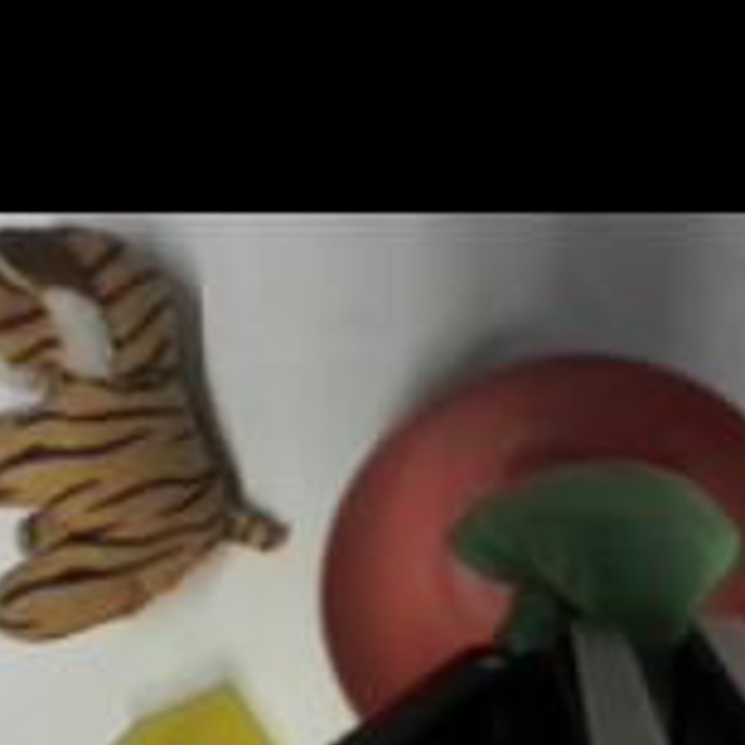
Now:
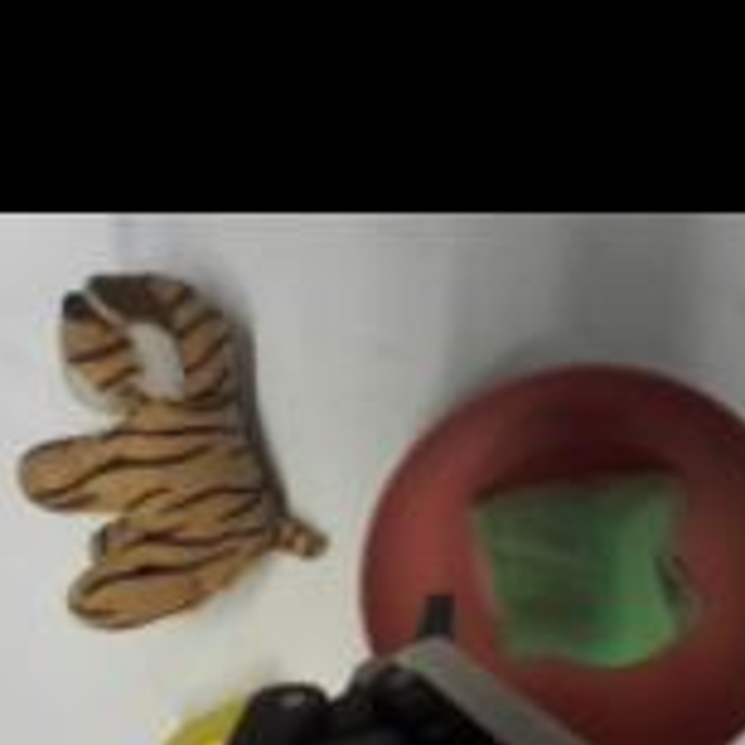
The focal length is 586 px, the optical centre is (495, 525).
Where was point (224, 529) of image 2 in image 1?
[166, 525]
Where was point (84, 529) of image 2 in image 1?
[8, 518]
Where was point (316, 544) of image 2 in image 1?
[275, 535]
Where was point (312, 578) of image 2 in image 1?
[270, 570]
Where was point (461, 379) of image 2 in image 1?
[437, 358]
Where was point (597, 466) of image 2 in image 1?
[584, 460]
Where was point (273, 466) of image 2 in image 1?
[224, 449]
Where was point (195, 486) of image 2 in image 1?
[130, 478]
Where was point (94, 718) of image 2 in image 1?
[34, 715]
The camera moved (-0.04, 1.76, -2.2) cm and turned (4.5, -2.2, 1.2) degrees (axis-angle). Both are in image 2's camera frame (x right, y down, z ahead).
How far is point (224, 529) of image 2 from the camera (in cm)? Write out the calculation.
Match in image 1: (166, 525)
Lens distortion: small
Without the rotation = (166, 525) rotated by (-4.5, 2.2, -1.2) degrees = (194, 577)
Shift in y = 577 - 529 = 48 px
Pixels from centre = 577 - 525 = 52 px
Depth = (focal length * move down - pixels from centre * move ahead) / shift = (586 * 1.76 - 52 * (-2.2)) / 48 = (1031.36 - (-114.4)) / 48 = 1145.76 / 48 = 23.9 cm
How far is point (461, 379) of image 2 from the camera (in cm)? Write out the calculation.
Match in image 1: (437, 358)
Lens distortion: small
Without the rotation = (437, 358) rotated by (-4.5, 2.2, -1.2) degrees = (458, 408)
Shift in y = 408 - 379 = 29 px
Pixels from centre = 408 - 525 = -117 px
Depth = (focal length * move down - pixels from centre * move ahead) / shift = (586 * 1.76 - (-117) * (-2.2)) / 29 = (1031.36 - 257.4) / 29 = 773.96 / 29 = 26.7 cm
